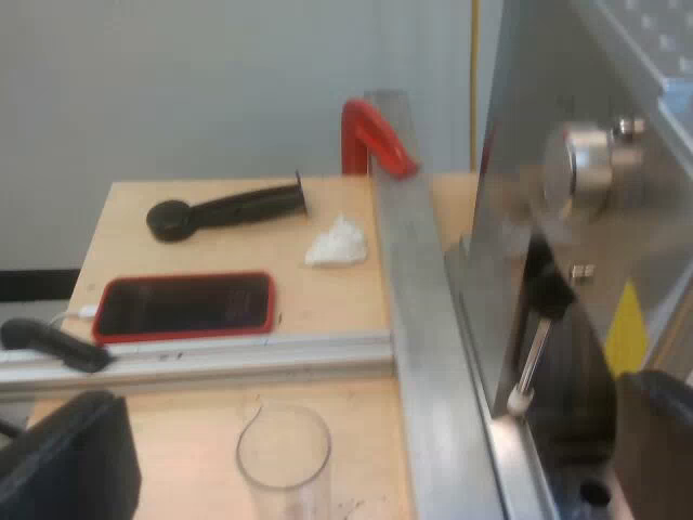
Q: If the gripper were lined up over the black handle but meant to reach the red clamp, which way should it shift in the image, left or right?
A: Right
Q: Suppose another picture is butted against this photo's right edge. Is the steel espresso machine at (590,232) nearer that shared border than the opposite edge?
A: Yes
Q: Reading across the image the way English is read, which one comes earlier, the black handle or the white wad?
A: The black handle
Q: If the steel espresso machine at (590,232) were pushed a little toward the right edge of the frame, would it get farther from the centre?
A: Yes
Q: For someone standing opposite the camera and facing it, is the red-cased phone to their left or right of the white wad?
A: Right
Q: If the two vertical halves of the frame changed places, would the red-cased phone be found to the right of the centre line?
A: Yes
